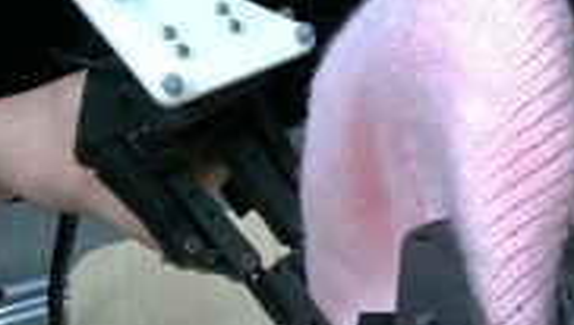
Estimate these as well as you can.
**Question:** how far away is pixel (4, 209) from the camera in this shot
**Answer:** About 158.9 cm

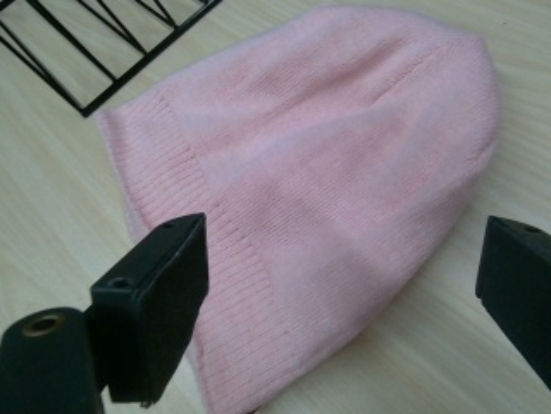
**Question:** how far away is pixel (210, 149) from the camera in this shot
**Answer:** About 21.0 cm

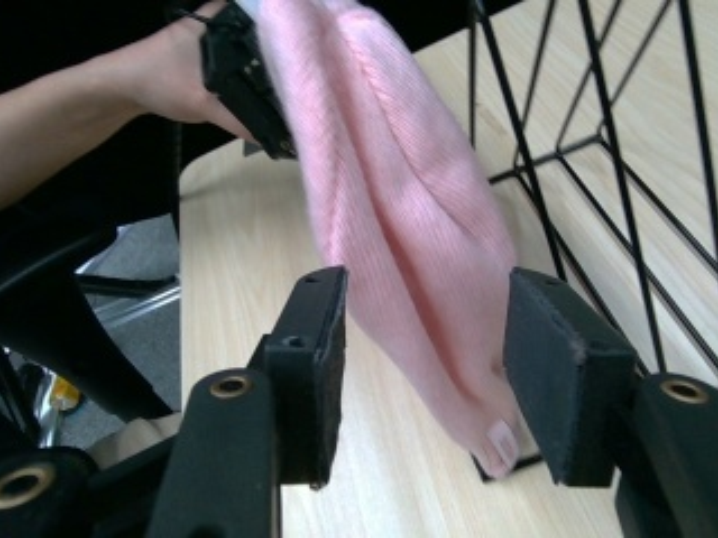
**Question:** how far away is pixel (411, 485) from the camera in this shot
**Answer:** About 25.0 cm

